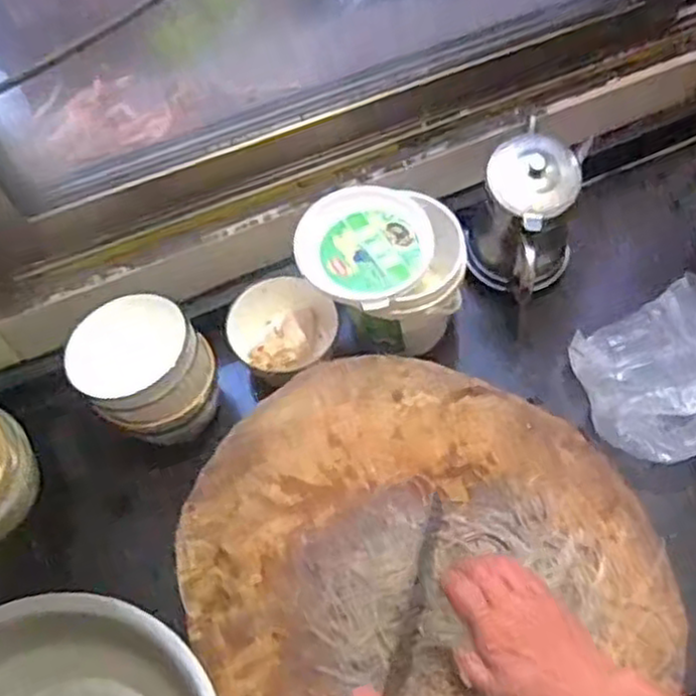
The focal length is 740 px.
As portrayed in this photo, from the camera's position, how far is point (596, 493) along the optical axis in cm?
61.0

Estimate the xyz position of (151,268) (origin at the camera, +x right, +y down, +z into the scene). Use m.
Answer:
(-0.182, -0.072, 0.747)

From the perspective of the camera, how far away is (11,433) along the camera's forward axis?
2.270 ft

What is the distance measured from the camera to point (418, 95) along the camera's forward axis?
766 mm

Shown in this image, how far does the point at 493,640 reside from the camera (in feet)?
1.624

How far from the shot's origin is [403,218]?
0.709 metres

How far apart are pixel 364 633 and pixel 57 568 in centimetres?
33.2

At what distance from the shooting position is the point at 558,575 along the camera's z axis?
56.4cm

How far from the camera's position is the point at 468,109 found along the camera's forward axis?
78.7cm

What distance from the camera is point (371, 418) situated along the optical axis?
25.91 inches

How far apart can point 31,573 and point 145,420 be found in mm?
196

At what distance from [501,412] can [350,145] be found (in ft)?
1.017

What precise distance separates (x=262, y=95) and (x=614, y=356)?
1.506 feet

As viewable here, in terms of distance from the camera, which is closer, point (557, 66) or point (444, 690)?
point (444, 690)

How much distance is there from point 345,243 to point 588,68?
0.340 m

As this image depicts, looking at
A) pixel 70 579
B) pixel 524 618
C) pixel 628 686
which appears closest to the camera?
pixel 628 686

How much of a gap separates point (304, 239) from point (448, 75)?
23.5cm

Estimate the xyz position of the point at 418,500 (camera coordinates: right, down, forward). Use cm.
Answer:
(6.3, 13.0, 60.9)

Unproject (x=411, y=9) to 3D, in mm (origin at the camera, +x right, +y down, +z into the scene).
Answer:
(83, -394, 911)

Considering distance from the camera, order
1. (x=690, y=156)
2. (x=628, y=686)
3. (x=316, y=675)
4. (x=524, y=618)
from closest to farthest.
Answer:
(x=628, y=686) → (x=524, y=618) → (x=316, y=675) → (x=690, y=156)

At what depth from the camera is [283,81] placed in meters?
0.848

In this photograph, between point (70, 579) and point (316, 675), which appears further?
point (70, 579)
